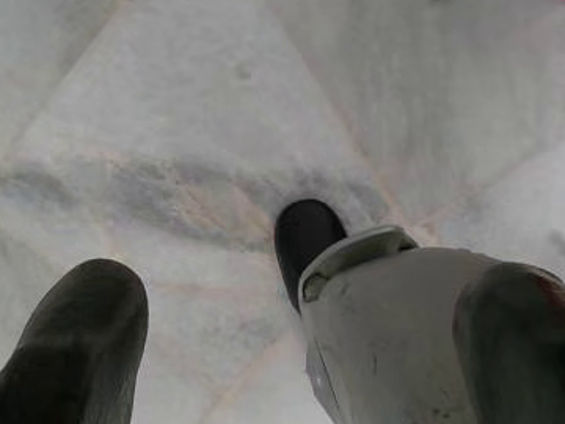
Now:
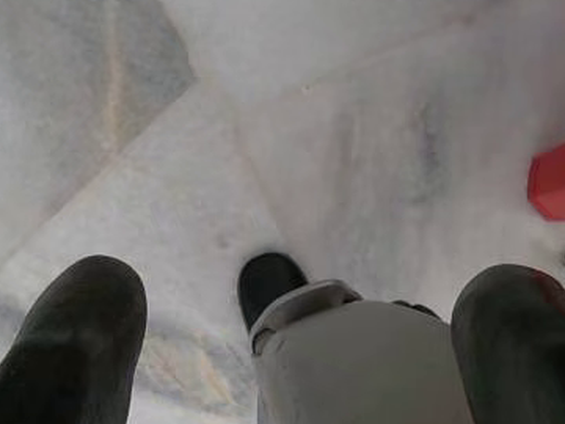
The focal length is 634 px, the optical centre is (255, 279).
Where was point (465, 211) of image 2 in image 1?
[484, 4]
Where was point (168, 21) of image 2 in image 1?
out of view
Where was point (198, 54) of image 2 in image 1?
out of view
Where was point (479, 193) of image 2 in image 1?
out of view
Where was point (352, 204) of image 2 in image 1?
[369, 15]
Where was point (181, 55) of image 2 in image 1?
out of view
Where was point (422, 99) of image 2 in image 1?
out of view
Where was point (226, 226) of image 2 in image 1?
[245, 56]
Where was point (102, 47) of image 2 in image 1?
out of view
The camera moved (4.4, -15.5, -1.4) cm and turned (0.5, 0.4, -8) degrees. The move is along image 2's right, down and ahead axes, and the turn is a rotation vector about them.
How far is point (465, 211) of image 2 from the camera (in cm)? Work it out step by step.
Same point in image 1: (484, 4)
Lens distortion: small
Corrected for the turn = (484, 4) rotated by (-0.5, -0.4, 8) degrees = (514, 45)
Disparity in y = 45 − 211 = -166 px
Pixels from centre = 45 − 279 = -234 px
Depth = (focal length × move down − pixels from centre × move ahead) ÷ disparity = (634 × (-15.5) − (-234) × (-1.4)) ÷ (-166) = (-9827 − 327.6) ÷ (-166) = -10154.6 ÷ (-166) = 61.2 cm
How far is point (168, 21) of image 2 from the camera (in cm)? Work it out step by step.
Same point in image 1: out of view, so can't triangulate
Depth ≈ 59.9 cm
